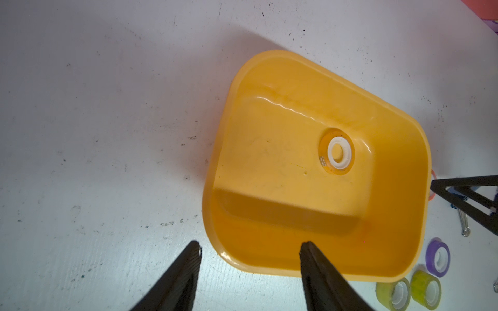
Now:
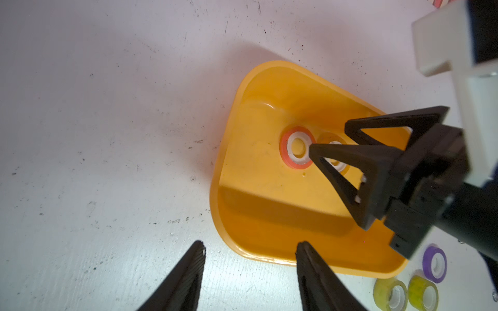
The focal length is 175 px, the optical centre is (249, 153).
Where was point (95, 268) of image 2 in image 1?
[83, 276]
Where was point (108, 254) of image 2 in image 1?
[96, 260]
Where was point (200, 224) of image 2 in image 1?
[196, 226]
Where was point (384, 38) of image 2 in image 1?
[391, 21]
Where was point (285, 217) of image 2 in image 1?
[285, 216]
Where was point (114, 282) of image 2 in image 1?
[104, 289]
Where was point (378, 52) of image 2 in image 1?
[385, 37]
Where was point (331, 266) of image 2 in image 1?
[336, 267]
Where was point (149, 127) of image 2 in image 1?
[136, 123]
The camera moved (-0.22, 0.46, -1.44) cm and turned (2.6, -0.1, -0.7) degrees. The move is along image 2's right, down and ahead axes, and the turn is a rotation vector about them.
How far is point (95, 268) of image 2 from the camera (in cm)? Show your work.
In image 1: (83, 276)
Lens distortion: small, but non-square pixels can throw off triangulation
Estimated depth: about 15.7 cm
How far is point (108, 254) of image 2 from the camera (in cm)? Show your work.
In image 1: (96, 260)
Lens distortion: small, but non-square pixels can throw off triangulation
Estimated depth: about 16.0 cm
